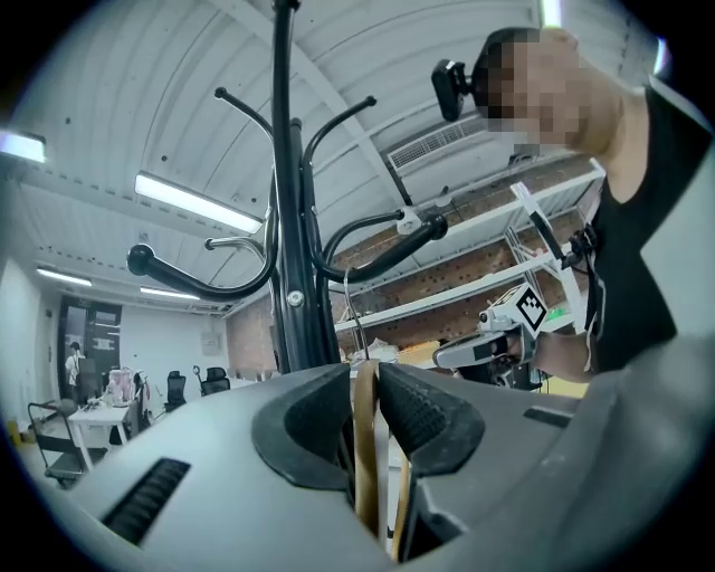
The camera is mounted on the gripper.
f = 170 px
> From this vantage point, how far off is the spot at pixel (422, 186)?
156 cm.
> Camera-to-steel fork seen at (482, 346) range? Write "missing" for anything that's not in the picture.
missing
